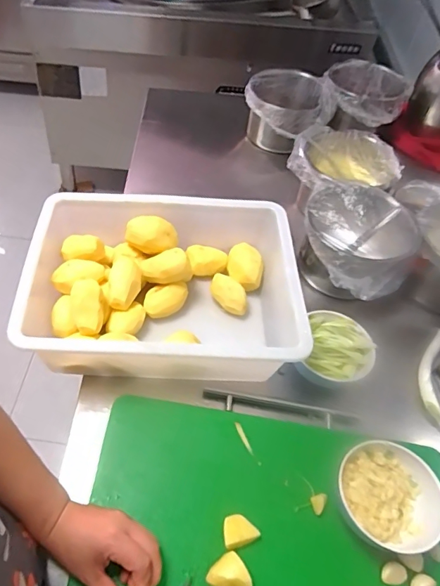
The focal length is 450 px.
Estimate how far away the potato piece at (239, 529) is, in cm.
48.4
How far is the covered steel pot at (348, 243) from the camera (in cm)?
70.1
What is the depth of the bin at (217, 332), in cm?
64.3
